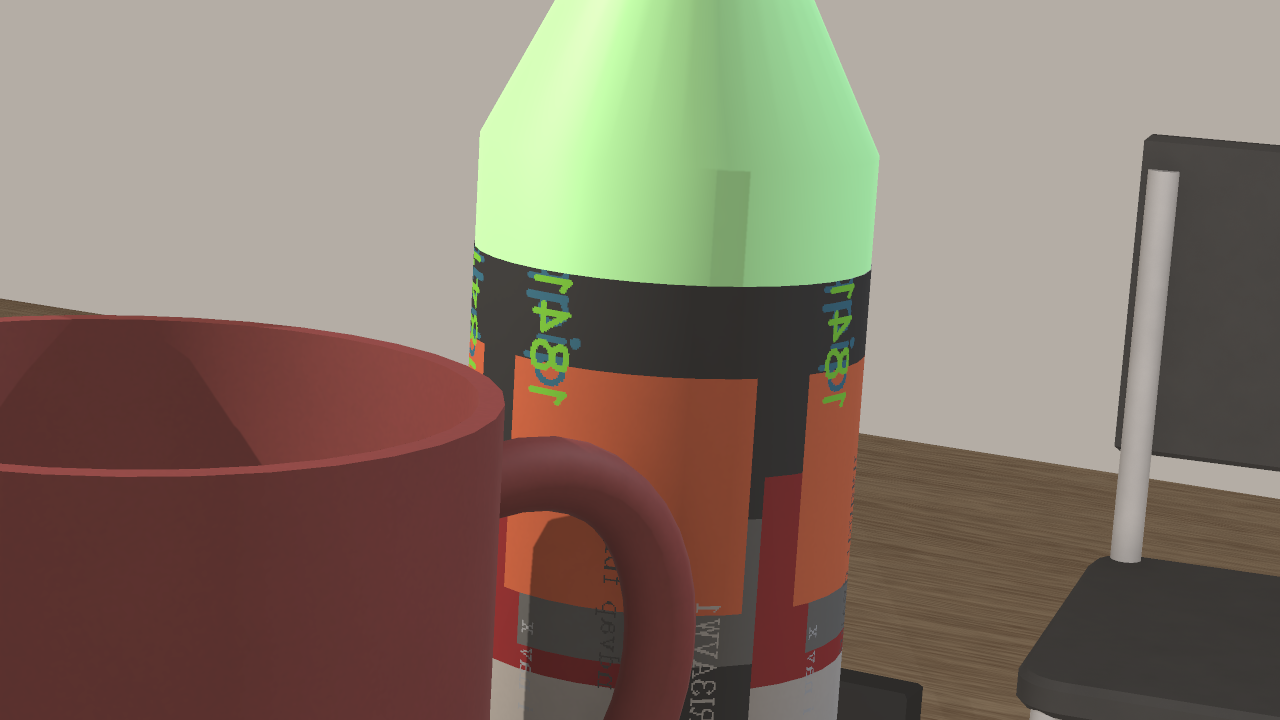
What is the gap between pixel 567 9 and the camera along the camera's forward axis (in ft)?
1.14

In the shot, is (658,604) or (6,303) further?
(6,303)

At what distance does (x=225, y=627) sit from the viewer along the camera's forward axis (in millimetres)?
257

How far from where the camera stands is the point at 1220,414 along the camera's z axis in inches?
87.17

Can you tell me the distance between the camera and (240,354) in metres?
0.34

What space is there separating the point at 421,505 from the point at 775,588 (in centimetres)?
9.1

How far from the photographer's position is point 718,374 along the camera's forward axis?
0.34 m

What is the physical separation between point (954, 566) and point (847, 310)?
3617 mm

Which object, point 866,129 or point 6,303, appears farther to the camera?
point 6,303

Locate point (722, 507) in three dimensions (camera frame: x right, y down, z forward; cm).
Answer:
(1.2, 2.1, 34.3)

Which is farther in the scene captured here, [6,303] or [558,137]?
[6,303]

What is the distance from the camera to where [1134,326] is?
2220 mm

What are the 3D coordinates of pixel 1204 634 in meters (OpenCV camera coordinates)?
(0.469, 0.228, 2.043)

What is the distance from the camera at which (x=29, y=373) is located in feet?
1.08

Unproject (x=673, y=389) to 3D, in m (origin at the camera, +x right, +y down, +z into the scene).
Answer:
(0.005, 0.004, 0.339)

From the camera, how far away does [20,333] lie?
1.078 feet

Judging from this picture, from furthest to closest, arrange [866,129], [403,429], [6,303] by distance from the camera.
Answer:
[6,303], [866,129], [403,429]

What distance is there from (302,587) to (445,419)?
0.191 ft

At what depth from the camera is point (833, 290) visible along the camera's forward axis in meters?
0.35

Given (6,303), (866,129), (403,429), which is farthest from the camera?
(6,303)

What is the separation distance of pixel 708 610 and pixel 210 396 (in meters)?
0.07

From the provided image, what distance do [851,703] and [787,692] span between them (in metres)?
2.01

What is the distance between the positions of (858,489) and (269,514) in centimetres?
415.7
